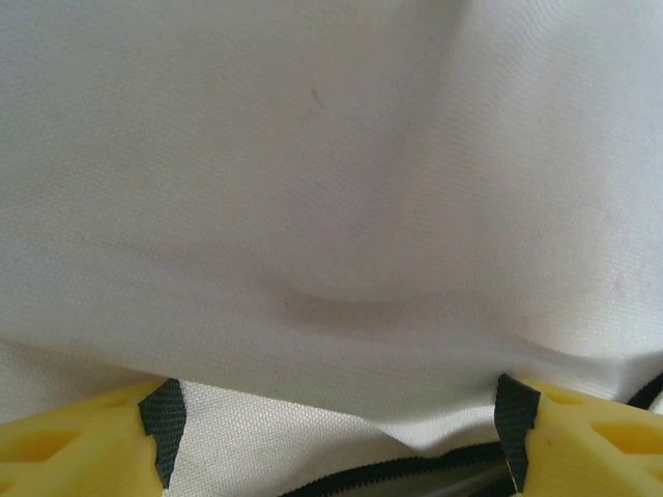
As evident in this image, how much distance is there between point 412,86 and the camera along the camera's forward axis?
0.083m

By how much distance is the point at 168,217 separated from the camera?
0.256 ft

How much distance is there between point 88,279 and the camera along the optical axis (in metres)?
0.077

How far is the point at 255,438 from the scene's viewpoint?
9.1 cm

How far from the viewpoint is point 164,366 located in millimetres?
81

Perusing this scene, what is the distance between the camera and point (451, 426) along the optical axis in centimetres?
10.2

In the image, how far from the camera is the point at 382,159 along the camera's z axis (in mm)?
86

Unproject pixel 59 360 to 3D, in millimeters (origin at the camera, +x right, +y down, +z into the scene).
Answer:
(-54, 23, 80)

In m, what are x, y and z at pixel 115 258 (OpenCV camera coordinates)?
(-0.042, 0.002, 0.078)

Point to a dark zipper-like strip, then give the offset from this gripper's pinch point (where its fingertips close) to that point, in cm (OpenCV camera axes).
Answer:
[412, 465], offset (1.9, 2.2, 1.1)

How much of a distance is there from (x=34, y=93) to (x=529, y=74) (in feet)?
0.317

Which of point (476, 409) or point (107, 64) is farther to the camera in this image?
point (476, 409)

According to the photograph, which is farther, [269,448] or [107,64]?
[269,448]

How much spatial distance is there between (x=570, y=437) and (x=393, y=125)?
0.212ft

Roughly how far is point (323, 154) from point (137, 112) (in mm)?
35

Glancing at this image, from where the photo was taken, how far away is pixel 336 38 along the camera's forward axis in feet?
0.255

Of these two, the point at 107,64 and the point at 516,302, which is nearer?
the point at 107,64

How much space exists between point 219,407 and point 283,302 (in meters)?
0.027
